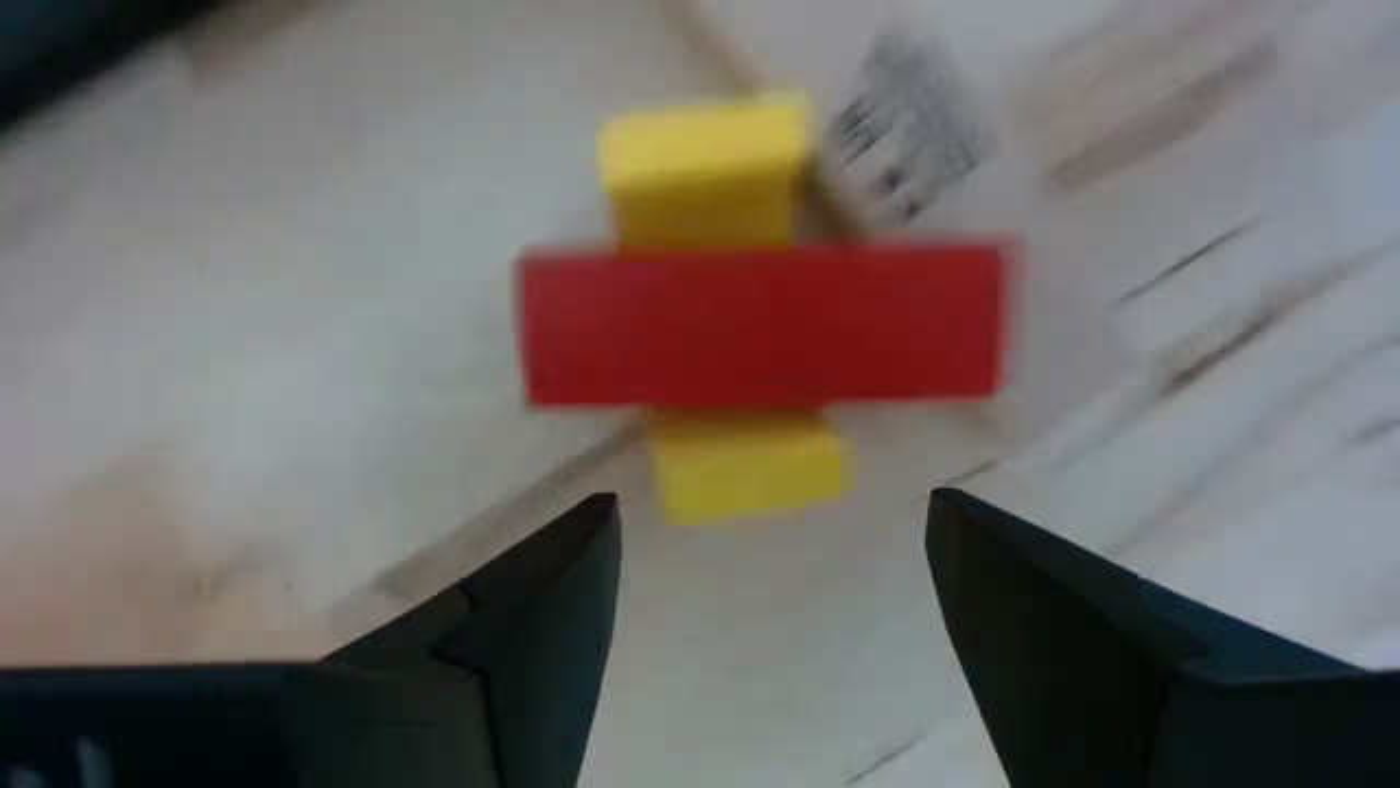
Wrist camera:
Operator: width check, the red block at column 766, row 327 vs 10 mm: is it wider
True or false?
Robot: True.
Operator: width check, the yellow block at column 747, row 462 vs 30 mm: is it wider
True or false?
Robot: False.
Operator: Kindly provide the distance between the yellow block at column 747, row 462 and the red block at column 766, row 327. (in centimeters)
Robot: 2.1 cm.
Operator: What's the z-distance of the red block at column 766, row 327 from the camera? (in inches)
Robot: 4.1 in.
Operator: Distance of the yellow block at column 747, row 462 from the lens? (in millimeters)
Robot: 110 mm.
